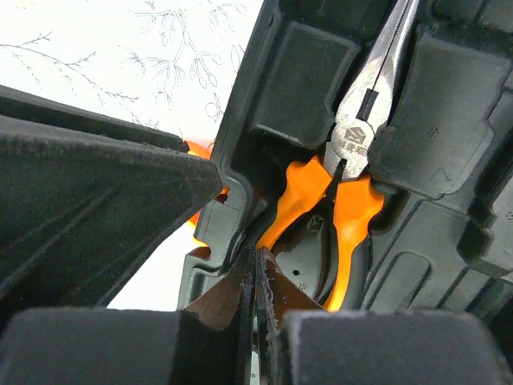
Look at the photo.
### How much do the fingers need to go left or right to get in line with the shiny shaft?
3.7 centimetres to the right

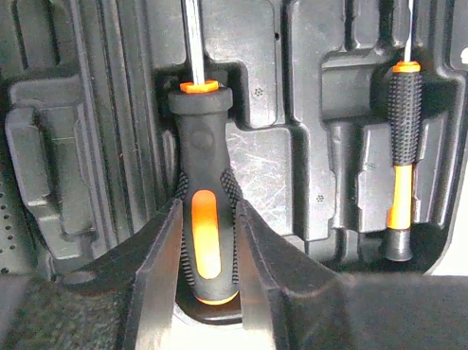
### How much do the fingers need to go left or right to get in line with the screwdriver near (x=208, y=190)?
0.1 centimetres to the right

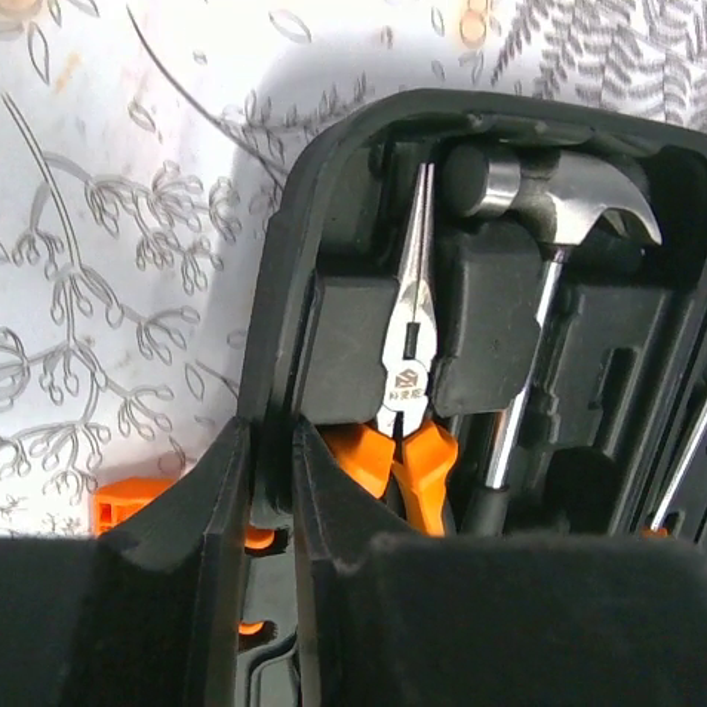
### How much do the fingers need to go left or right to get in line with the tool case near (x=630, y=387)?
12.4 centimetres to the right

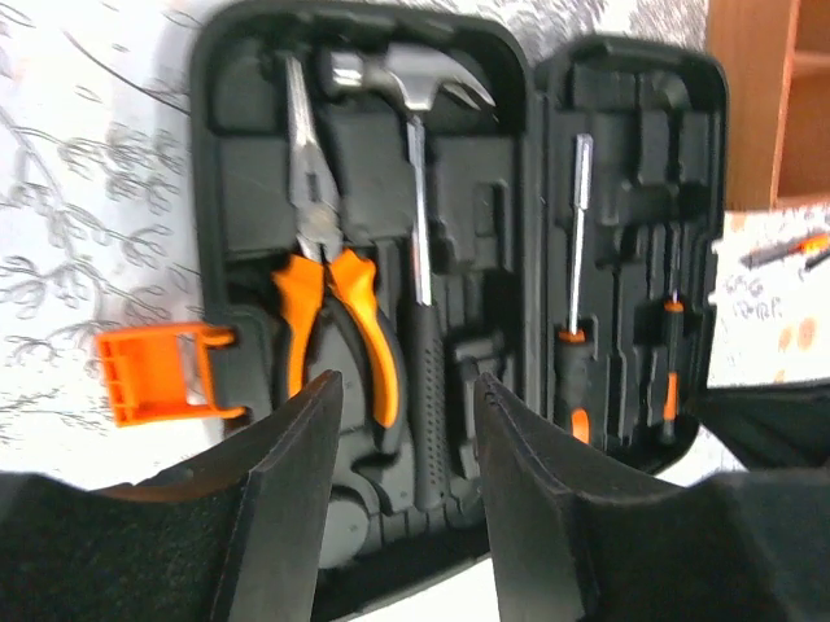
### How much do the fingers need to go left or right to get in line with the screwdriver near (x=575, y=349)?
8.8 centimetres to the right

